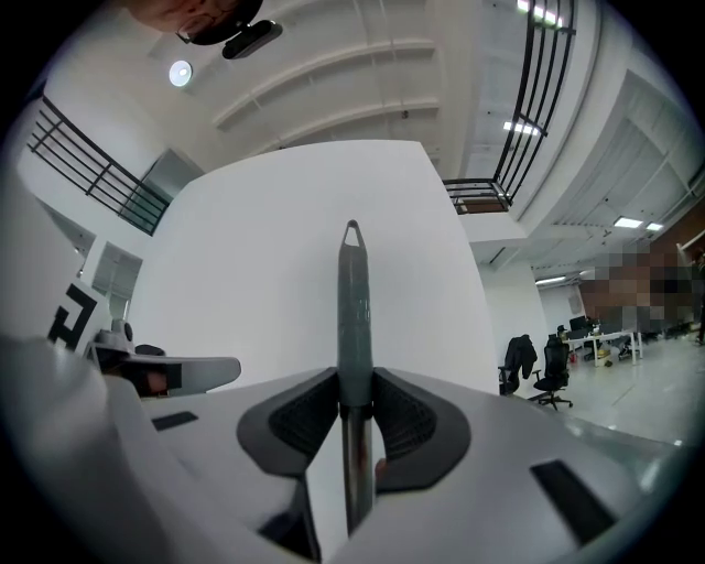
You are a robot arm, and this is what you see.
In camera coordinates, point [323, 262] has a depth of 46 cm.
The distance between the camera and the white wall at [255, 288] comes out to 50 cm.
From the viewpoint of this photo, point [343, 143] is 68 cm away.
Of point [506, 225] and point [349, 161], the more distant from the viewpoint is point [506, 225].
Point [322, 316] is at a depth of 41 cm.
